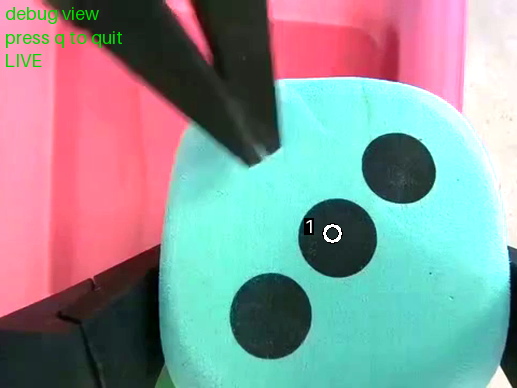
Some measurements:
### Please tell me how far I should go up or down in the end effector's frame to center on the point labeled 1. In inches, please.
up: 0.9

